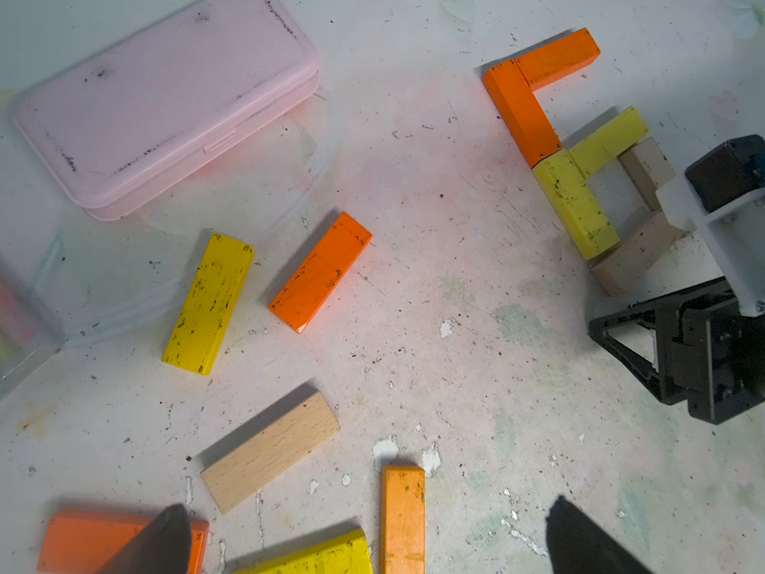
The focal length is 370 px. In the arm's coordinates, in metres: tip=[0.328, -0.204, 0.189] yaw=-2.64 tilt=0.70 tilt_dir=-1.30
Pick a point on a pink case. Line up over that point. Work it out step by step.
Pink case: at (171, 99)
Where the gripper would land: (323, 430)
Offset right in the image ≈ -0.109 m
Offset up in the image ≈ 0.207 m
Image right, in the arm's axes = (cos(yaw), sin(yaw)) = (cos(-2.64), sin(-2.64)) = (-0.877, -0.481)
Image up, in the arm's axes = (-sin(yaw), cos(yaw)) = (0.481, -0.877)
Move = offset right × image right + offset up × image up = -0.109 × (-0.877, -0.481) + 0.207 × (0.481, -0.877) = (0.195, -0.129) m
Goal = tip + move = (0.328, -0.204) + (0.195, -0.129) = (0.523, -0.333) m
Distance to move = √(0.195² + (-0.129)²) = 0.234 m
Lined up before the move (within 0.02 m)? 0.234 ≥ 0.02, so no
